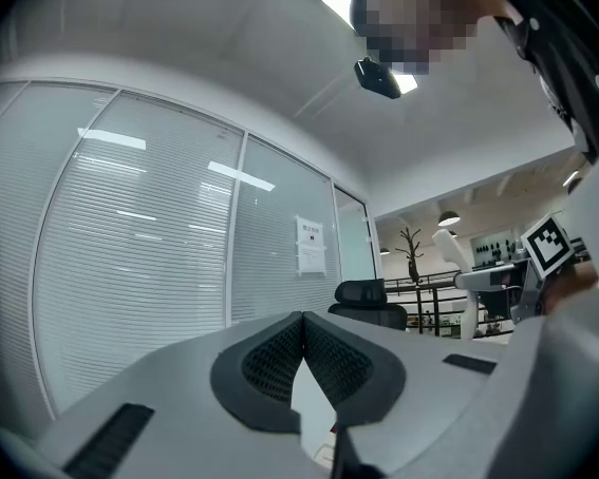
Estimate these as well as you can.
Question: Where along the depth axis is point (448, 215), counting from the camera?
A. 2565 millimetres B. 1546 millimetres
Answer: A

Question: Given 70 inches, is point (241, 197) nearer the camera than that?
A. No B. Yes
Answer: B

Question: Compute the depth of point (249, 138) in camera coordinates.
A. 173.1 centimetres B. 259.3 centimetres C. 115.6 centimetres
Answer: C

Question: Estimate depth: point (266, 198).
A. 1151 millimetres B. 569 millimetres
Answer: A

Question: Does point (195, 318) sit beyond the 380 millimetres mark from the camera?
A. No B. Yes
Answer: B

